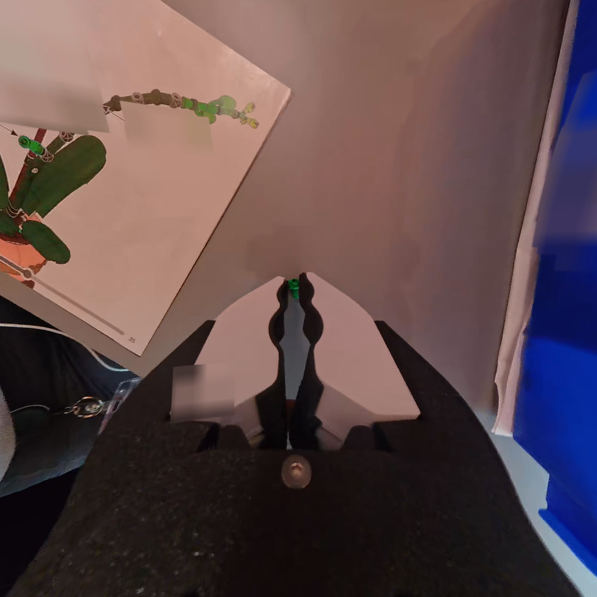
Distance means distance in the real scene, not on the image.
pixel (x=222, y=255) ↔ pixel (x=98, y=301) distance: 8 cm.
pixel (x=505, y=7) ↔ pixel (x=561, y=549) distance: 33 cm.
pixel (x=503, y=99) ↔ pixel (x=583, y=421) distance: 16 cm.
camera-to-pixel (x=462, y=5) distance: 13 cm.
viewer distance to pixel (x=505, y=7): 13 cm.
